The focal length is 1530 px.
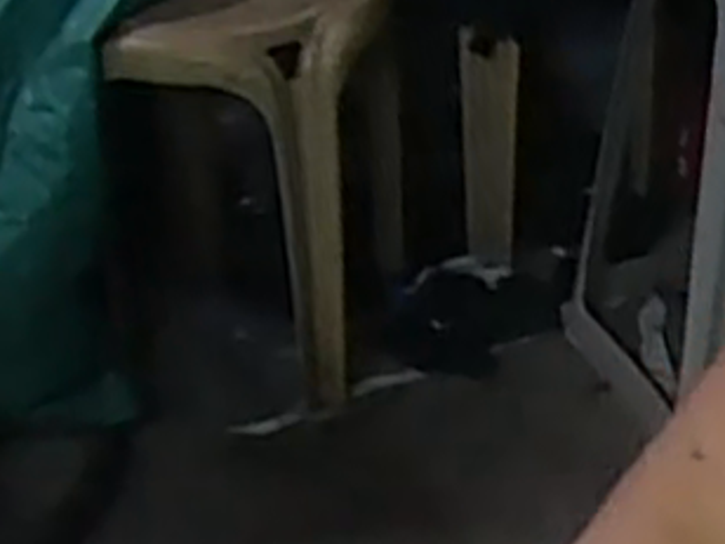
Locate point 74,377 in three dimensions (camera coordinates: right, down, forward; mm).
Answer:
(-299, 110, 1606)

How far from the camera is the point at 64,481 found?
1.57 m

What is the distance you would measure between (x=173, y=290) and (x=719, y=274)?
0.62 metres

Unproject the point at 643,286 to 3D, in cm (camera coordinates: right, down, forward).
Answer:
(32.3, 1.6, 174.5)

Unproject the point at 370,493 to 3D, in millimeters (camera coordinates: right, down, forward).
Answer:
(9, 225, 1560)

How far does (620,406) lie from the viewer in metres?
1.59

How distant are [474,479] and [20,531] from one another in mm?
454

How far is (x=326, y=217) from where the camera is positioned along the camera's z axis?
154.2 cm

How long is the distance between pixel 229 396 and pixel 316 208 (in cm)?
24.7

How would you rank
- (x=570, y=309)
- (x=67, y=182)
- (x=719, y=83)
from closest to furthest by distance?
(x=719, y=83) < (x=67, y=182) < (x=570, y=309)

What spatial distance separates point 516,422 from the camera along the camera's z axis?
63.11 inches

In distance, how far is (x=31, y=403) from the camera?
1.59 meters

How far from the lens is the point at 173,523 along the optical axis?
1530 mm

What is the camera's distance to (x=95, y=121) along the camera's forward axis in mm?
1538

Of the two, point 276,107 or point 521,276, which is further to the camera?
point 521,276

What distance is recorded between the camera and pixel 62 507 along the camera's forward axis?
1.55m

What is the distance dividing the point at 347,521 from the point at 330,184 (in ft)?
1.12

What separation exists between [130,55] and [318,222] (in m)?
0.25

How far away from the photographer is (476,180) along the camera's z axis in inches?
71.32

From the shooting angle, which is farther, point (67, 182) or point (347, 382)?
point (347, 382)

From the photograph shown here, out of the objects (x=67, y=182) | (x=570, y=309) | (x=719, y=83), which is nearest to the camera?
(x=719, y=83)

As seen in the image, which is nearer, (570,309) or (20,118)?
(20,118)

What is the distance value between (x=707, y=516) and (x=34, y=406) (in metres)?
1.36
